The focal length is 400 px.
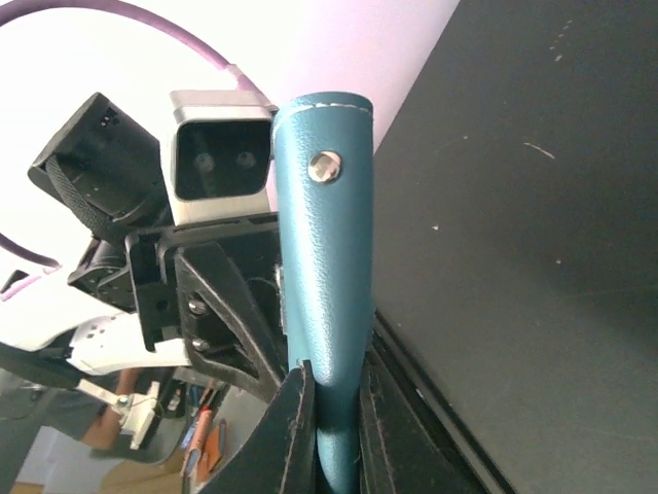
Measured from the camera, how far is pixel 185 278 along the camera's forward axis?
0.568ft

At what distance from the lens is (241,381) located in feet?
0.543

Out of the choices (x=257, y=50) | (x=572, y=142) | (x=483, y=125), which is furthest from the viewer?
(x=257, y=50)

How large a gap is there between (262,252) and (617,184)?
0.851ft

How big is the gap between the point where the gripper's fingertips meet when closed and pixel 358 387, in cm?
1.3

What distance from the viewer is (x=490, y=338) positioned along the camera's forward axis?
330 millimetres

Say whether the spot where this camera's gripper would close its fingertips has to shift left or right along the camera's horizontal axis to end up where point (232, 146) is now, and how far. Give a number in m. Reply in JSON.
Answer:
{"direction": "left", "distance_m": 0.041}

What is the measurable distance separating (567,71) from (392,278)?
0.891 ft

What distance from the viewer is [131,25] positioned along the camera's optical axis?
565 millimetres

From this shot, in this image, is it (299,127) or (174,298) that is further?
(174,298)

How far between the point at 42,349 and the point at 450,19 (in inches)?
27.57

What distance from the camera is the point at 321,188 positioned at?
77 millimetres

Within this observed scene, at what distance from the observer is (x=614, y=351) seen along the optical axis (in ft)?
0.810

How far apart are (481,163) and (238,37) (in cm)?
42.0

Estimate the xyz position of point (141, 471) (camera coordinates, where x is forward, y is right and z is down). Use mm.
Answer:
(1339, -617, 751)

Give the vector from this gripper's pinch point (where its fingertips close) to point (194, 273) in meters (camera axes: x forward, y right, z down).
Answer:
(0.072, -0.057, -0.023)

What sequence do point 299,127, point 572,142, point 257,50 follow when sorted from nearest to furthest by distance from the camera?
point 299,127 → point 572,142 → point 257,50

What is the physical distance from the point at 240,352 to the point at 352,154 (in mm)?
133

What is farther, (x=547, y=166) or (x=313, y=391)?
(x=547, y=166)

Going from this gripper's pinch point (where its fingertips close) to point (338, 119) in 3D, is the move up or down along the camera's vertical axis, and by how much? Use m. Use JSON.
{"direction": "up", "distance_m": 0.057}

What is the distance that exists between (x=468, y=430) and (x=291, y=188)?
1.004 feet

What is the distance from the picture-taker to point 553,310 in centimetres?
29.2

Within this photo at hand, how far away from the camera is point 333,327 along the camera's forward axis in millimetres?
81

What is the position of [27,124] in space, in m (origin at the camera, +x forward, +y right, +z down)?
(0.588, -0.440, -0.184)

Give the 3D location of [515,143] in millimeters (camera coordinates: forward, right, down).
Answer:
(389, 186, -102)

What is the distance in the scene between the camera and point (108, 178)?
0.729 feet

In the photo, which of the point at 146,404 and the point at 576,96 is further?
the point at 146,404
